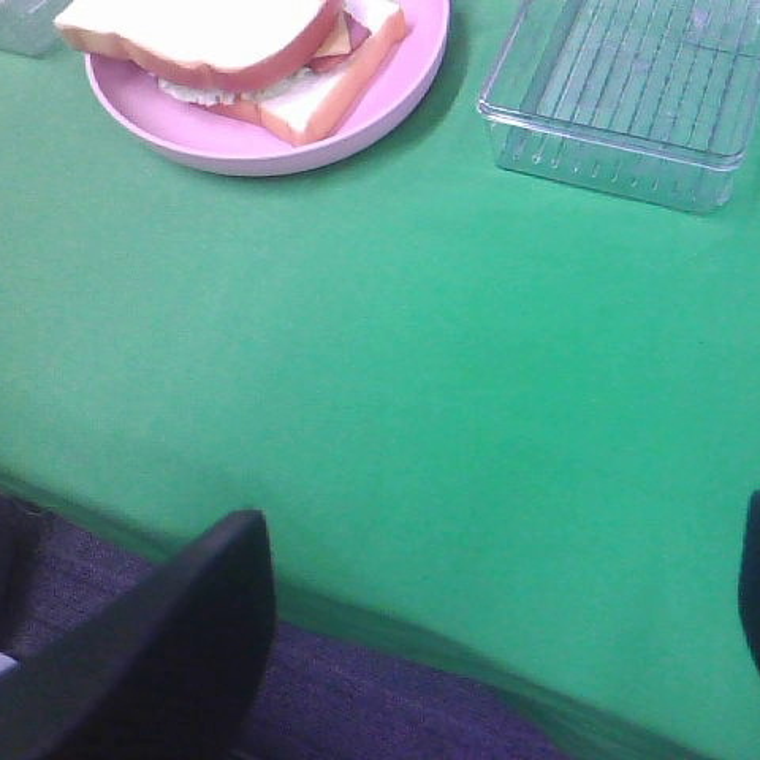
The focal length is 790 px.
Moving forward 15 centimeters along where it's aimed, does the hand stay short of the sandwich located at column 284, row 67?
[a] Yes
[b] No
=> [a]
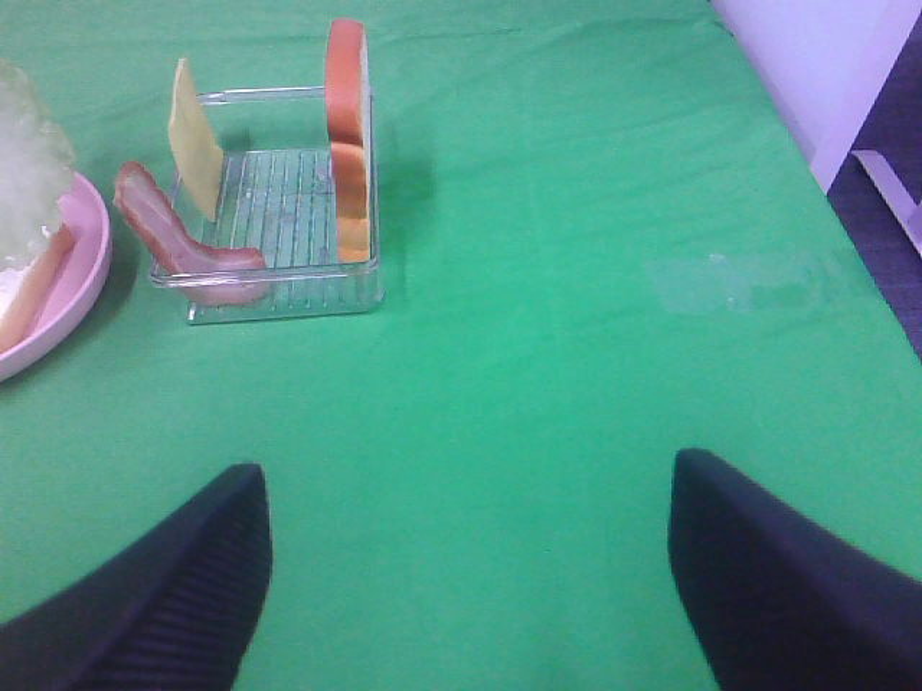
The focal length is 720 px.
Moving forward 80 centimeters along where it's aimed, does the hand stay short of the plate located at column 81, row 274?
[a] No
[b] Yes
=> [a]
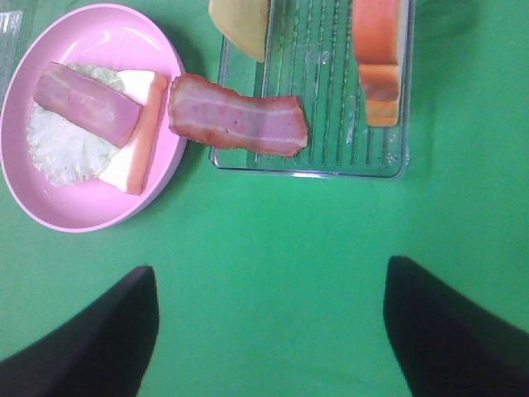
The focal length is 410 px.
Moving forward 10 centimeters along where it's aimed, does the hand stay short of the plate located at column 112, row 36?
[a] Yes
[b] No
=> [a]
